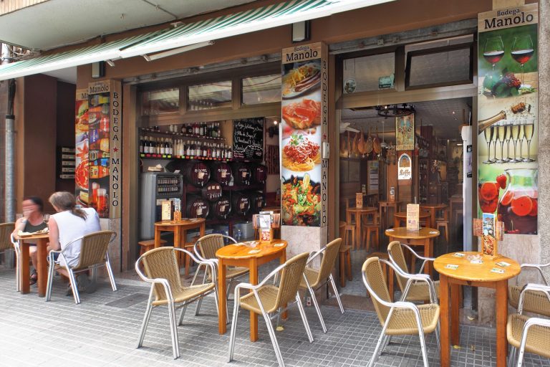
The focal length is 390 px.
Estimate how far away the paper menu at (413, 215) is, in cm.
515.6
